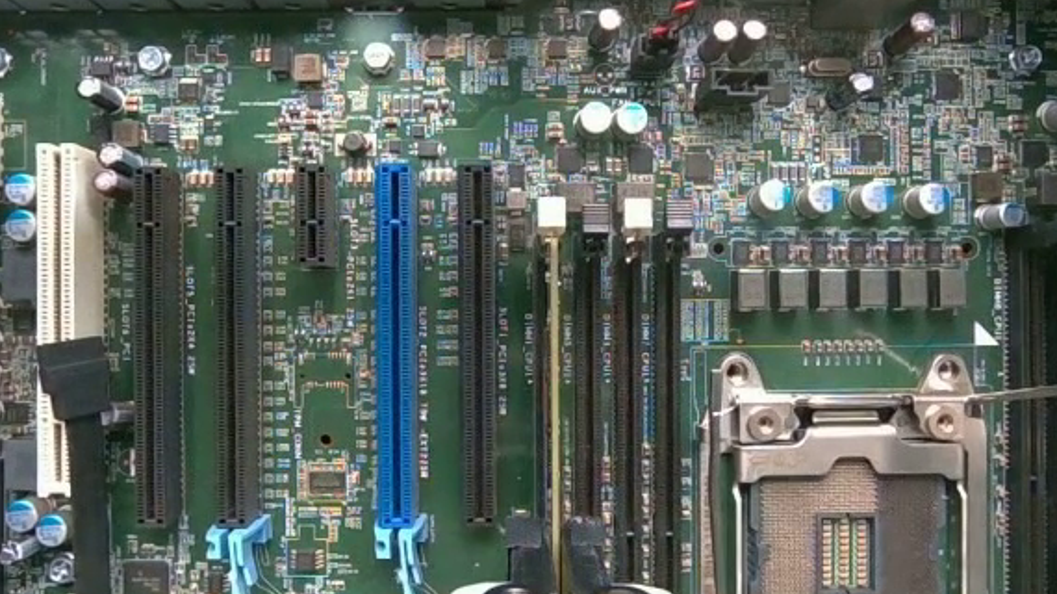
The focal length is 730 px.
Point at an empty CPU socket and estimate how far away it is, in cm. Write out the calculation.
Pixel: (842, 541)
Edge pixels: (725, 511), (989, 511)
Span in pixels = 989 - 725 = 264 px
True span ≈ 7.0 cm
Depth = focal length × true span / span in pixels = 730 × 7.0 / 264 = 19.4 cm
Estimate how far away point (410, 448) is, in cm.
18.3
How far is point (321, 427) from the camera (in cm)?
19.0
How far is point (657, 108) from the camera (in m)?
0.191
